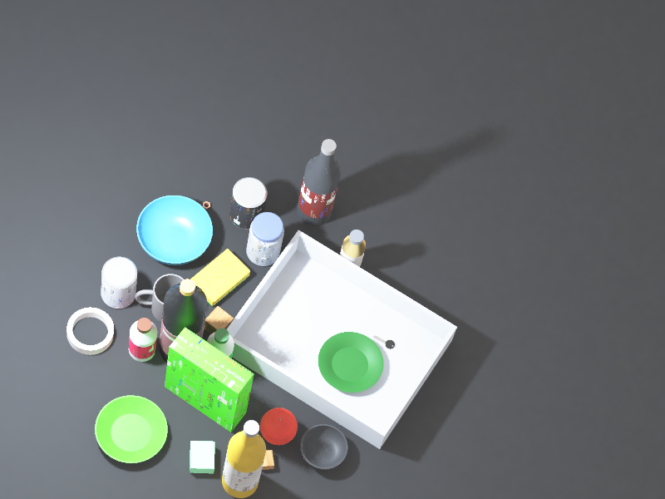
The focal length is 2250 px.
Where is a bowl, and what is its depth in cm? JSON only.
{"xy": [174, 229], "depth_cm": 488.7}
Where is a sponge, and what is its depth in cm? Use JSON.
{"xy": [221, 277], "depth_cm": 482.3}
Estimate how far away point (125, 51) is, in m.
5.073
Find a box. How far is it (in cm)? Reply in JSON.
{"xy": [202, 457], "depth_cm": 463.9}
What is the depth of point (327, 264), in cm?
487.5
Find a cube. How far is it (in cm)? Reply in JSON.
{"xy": [217, 320], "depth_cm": 476.0}
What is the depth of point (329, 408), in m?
4.701
